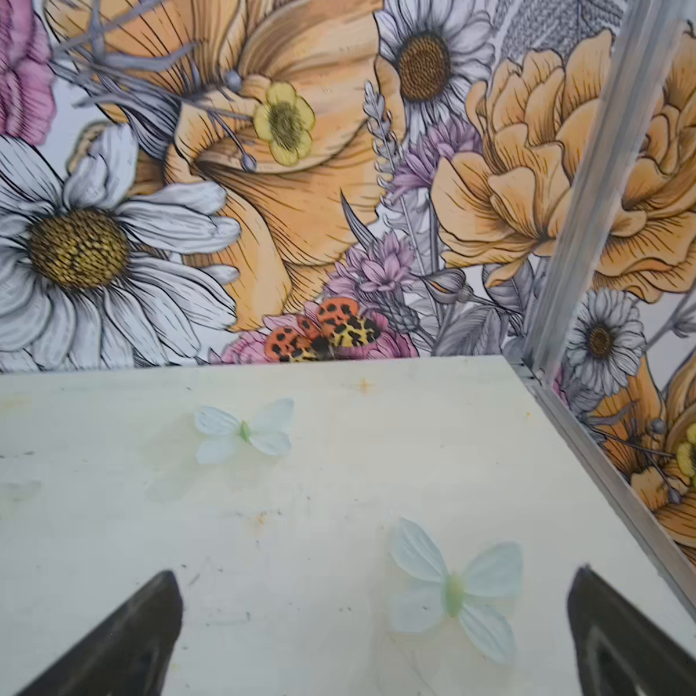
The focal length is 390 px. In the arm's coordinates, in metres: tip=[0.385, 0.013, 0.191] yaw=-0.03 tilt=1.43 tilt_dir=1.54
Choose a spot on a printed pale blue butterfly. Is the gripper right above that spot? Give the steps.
Printed pale blue butterfly: pixel (440, 595)
Spot straight below the gripper: below the picture
Offset right in the picture ≈ 0.059 m
Offset up in the picture ≈ 0.096 m
Picture right, in the arm's axes = (cos(yaw), sin(yaw)) = (cos(-0.03), sin(-0.03)) = (1.000, -0.030)
Picture up, in the arm's axes = (-sin(yaw), cos(yaw)) = (0.030, 1.000)
Move = offset right · picture right + offset up · picture up = 0.059 · (1.000, -0.030) + 0.096 · (0.030, 1.000) = (0.062, 0.094) m
Goal = tip + move = (0.385, 0.013) + (0.062, 0.094) = (0.447, 0.107) m
Distance to move = √(0.062² + 0.094²) = 0.113 m
Lined up (within 0.02 m)? 0.113 ≥ 0.02, so no
